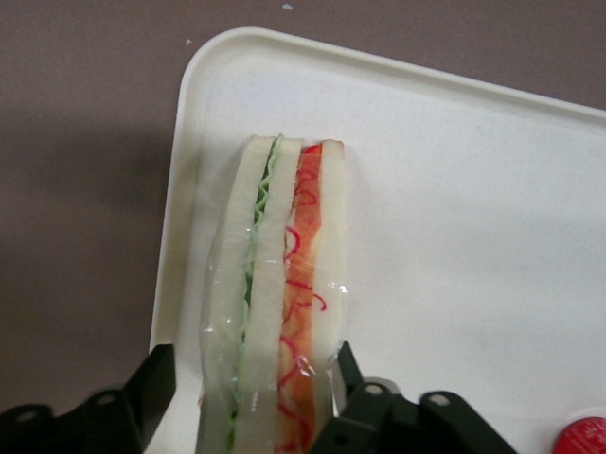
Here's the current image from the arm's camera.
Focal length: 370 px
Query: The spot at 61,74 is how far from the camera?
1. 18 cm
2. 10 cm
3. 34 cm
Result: 1. 18 cm
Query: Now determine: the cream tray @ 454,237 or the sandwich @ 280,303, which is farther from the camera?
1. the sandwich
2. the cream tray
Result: 2. the cream tray
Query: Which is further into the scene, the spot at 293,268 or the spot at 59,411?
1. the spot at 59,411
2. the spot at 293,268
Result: 1. the spot at 59,411
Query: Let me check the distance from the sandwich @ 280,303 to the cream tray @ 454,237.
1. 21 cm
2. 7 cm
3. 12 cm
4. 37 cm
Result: 3. 12 cm
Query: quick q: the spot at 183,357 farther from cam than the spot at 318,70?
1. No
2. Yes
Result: 2. Yes
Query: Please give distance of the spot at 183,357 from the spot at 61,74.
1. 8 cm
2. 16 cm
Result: 2. 16 cm
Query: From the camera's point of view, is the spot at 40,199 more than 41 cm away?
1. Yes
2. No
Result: 2. No
